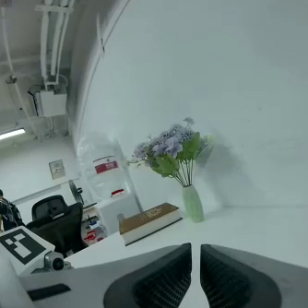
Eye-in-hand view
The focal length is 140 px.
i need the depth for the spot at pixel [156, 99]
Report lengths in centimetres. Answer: 68
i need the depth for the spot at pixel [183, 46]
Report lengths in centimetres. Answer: 50
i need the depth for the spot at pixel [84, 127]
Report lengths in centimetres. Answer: 254
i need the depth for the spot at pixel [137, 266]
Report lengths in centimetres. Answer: 7
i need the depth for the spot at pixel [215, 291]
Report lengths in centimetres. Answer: 6
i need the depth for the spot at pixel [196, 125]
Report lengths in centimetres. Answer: 50
